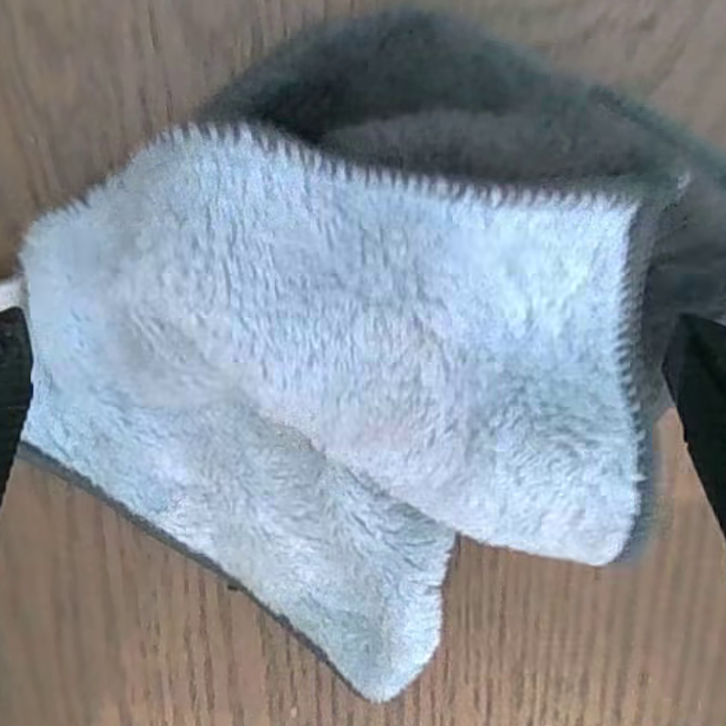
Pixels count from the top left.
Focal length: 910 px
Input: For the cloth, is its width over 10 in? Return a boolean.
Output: False
